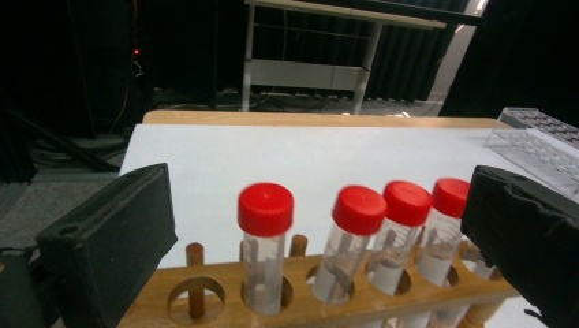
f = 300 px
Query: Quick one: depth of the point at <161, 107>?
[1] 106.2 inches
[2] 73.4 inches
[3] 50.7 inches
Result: 2
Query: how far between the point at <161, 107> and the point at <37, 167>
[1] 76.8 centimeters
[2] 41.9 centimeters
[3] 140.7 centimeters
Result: 1
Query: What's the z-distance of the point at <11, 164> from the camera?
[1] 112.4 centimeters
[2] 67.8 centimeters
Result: 1
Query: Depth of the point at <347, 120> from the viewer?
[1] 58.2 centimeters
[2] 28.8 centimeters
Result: 1
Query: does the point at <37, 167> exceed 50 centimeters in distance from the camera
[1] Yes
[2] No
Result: 1
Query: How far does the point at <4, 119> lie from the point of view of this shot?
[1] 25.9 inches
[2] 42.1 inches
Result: 2
